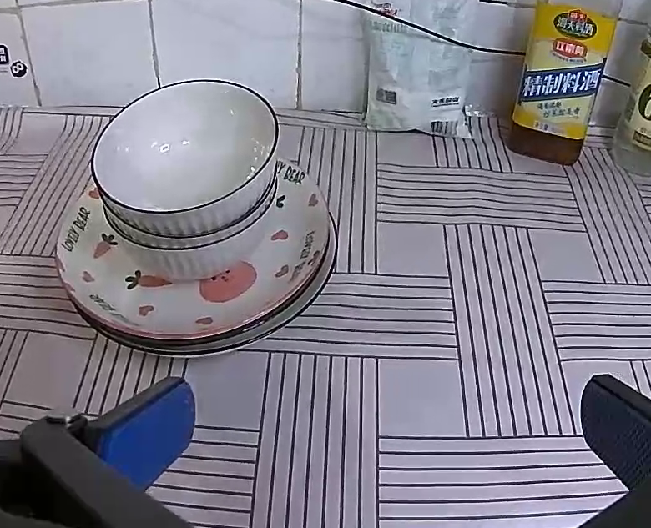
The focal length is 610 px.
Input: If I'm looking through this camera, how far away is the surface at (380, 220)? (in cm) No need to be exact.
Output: 51 cm
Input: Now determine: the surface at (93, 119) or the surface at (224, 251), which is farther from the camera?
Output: The surface at (93, 119)
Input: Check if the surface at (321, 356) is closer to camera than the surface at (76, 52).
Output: Yes
